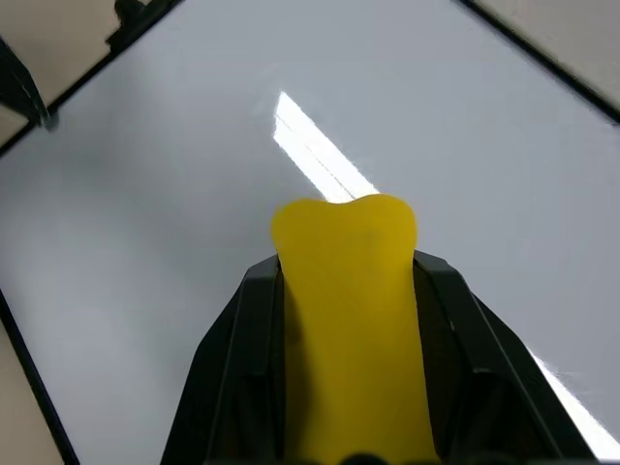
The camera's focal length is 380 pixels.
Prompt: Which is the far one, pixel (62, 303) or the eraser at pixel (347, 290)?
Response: pixel (62, 303)

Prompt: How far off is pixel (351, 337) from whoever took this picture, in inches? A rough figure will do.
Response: 3

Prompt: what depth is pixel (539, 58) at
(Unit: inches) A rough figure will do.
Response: 5

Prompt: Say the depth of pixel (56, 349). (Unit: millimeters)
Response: 141

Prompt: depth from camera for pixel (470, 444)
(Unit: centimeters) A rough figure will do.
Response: 7

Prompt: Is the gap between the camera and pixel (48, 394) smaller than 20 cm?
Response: yes

